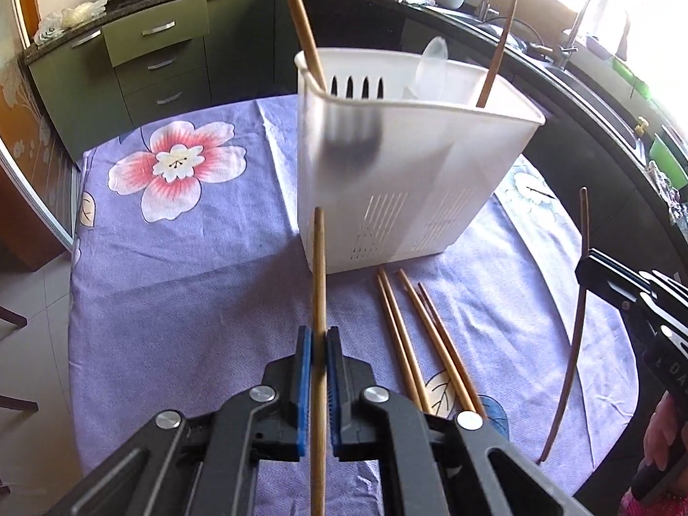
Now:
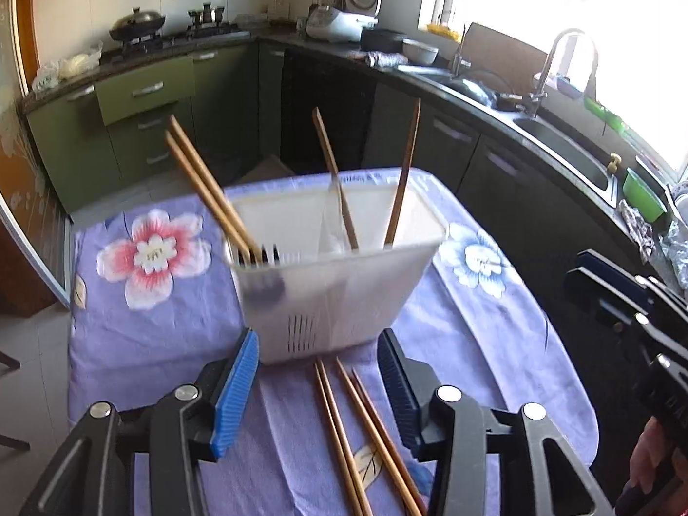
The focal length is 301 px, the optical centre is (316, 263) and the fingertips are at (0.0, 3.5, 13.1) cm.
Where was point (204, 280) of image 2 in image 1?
[239, 185]
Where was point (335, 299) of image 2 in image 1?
[429, 177]
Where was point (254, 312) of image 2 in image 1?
[331, 183]
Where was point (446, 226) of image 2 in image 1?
[538, 112]
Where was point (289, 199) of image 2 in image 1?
[366, 57]
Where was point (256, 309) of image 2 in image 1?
[336, 177]
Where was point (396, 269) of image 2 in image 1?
[496, 146]
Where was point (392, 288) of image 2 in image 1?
[484, 175]
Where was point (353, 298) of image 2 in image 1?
[446, 181]
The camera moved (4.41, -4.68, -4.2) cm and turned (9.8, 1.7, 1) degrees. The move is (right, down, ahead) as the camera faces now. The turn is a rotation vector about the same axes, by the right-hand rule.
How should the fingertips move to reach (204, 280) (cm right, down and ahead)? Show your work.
Same point in image 1: (239, 185)
Lens distortion: too large to triangulate
Estimated depth ~ 33.2 cm
Right of the camera ~ -13.0 cm
Down from the camera ~ 2.1 cm
From the fingertips = (right, down, depth) - fingertips = (-13.0, 2.1, 33.2) - (0.0, 3.5, 13.1) = (-13.0, -1.4, 20.1) cm
Between the fingers? no
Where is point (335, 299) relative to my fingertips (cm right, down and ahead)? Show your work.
Same point in image 1: (429, 177)
Lens distortion: too large to triangulate
Estimated depth ~ 20.2 cm
Right of the camera = (x - centre x) * depth / focal length = (335 - 316) * 20.2 / 301 = 1.3 cm
Down from the camera = (y - centre y) * depth / focal length = (299 - 263) * 20.2 / 301 = 2.4 cm
From the fingertips = (right, down, depth) - fingertips = (1.3, 2.4, 20.2) - (0.0, 3.5, 13.1) = (1.3, -1.1, 7.1) cm
Between the fingers? no
